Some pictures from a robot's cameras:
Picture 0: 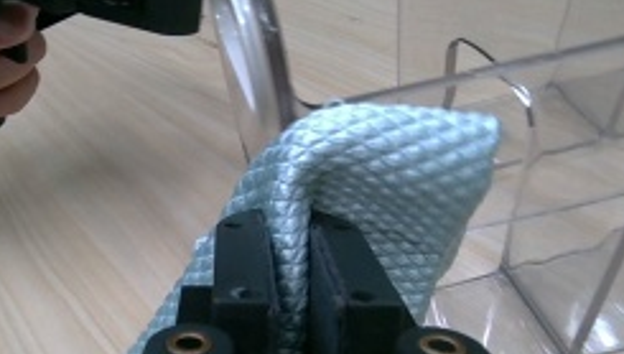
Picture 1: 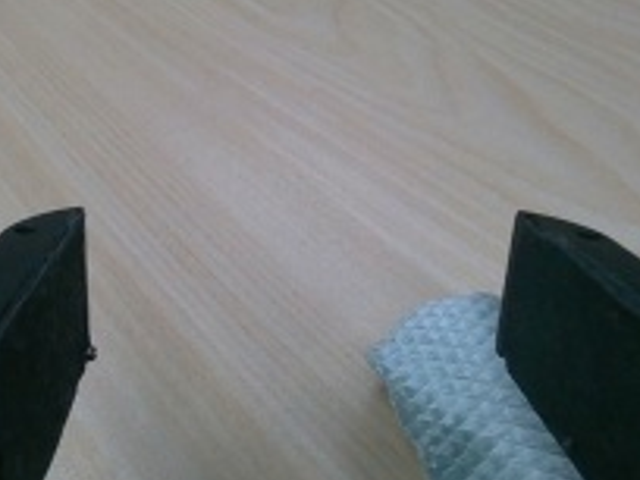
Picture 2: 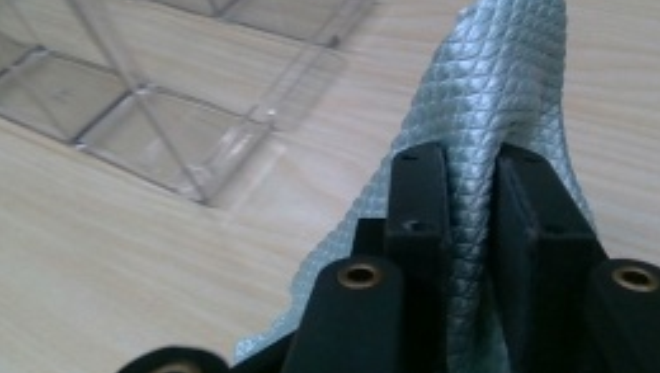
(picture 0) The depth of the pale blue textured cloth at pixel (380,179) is 0.097 metres.
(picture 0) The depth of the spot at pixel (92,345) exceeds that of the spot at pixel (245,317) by 0.141 metres.
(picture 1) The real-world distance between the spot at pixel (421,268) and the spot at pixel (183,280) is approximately 0.055 metres.
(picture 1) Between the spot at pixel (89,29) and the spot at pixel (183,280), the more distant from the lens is the spot at pixel (89,29).
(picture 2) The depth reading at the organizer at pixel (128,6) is 0.343 metres.
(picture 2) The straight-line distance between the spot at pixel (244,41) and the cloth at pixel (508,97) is 0.226 metres.
